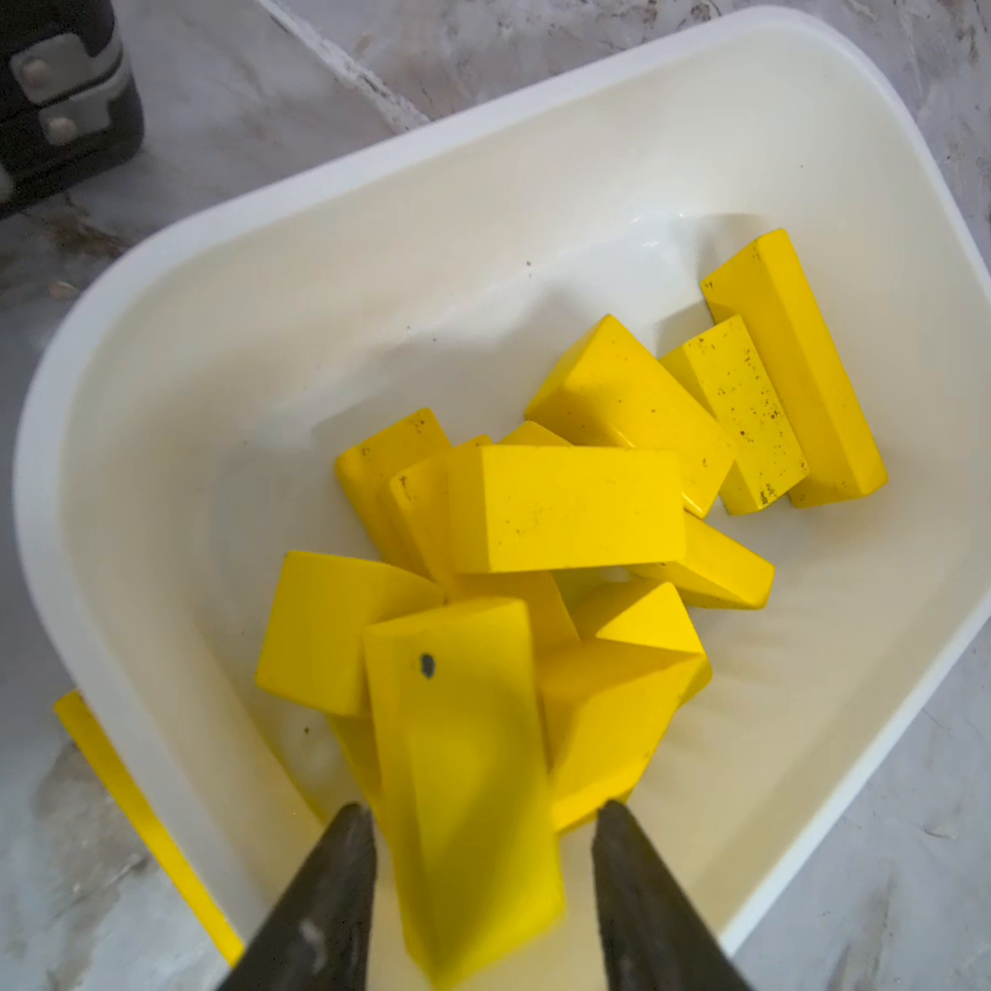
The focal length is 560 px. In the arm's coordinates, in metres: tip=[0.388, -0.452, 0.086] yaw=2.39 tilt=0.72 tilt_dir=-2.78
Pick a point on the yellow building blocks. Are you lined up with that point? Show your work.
Yellow building blocks: pixel (566, 505)
Where the gripper would land if lowered vertically: (478, 822)
Offset right in the picture ≈ 0.022 m
Offset up in the picture ≈ 0.056 m
Picture right, in the arm's axes = (cos(yaw), sin(yaw)) = (cos(2.39), sin(2.39)) = (-0.731, 0.683)
Picture up, in the arm's axes = (-sin(yaw), cos(yaw)) = (-0.683, -0.731)
Move = offset right · picture right + offset up · picture up = 0.022 · (-0.731, 0.683) + 0.056 · (-0.683, -0.731) = (-0.054, -0.026) m
Goal = tip + move = (0.388, -0.452) + (-0.054, -0.026) = (0.334, -0.478) m
Distance to move = √((-0.054)² + (-0.026)²) = 0.060 m
Lined up (within 0.02 m)? 0.060 ≥ 0.02, so no
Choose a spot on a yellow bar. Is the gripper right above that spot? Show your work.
Yellow bar: pixel (462, 773)
Where the gripper would land if lowered vertically: (478, 822)
Offset right in the picture ≈ -0.004 m
Offset up in the picture ≈ 0.009 m
Picture right, in the arm's axes = (cos(yaw), sin(yaw)) = (cos(2.39), sin(2.39)) = (-0.731, 0.683)
Picture up, in the arm's axes = (-sin(yaw), cos(yaw)) = (-0.683, -0.731)
Move = offset right · picture right + offset up · picture up = -0.004 · (-0.731, 0.683) + 0.009 · (-0.683, -0.731) = (-0.003, -0.009) m
Goal = tip + move = (0.388, -0.452) + (-0.003, -0.009) = (0.385, -0.461) m
Distance to move = √((-0.003)² + (-0.009)²) = 0.009 m
Lined up (within 0.02 m)? 0.009 < 0.02, so yes
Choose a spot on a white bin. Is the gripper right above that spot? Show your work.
White bin: pixel (234, 360)
Where the gripper would land if lowered vertically: (478, 822)
Offset right in the picture ≈ -0.048 m
Offset up in the picture ≈ 0.088 m
Picture right, in the arm's axes = (cos(yaw), sin(yaw)) = (cos(2.39), sin(2.39)) = (-0.731, 0.683)
Picture up, in the arm's axes = (-sin(yaw), cos(yaw)) = (-0.683, -0.731)
Move = offset right · picture right + offset up · picture up = -0.048 · (-0.731, 0.683) + 0.088 · (-0.683, -0.731) = (-0.025, -0.097) m
Goal = tip + move = (0.388, -0.452) + (-0.025, -0.097) = (0.363, -0.549) m
Distance to move = √((-0.025)² + (-0.097)²) = 0.100 m
Lined up (within 0.02 m)? 0.100 ≥ 0.02, so no
